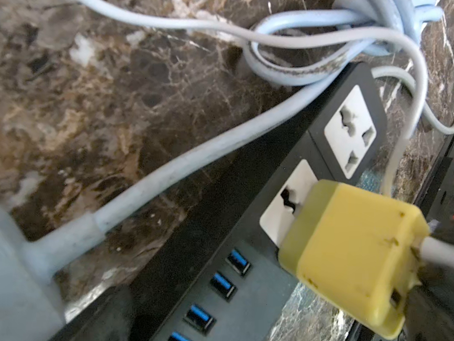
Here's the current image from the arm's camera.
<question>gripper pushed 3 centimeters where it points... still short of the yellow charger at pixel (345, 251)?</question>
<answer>no</answer>
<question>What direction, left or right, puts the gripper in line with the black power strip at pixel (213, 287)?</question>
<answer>left</answer>
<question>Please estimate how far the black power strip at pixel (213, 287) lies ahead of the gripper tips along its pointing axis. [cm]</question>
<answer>0.6</answer>
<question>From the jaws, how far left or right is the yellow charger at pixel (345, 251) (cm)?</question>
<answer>right by 3.0</answer>
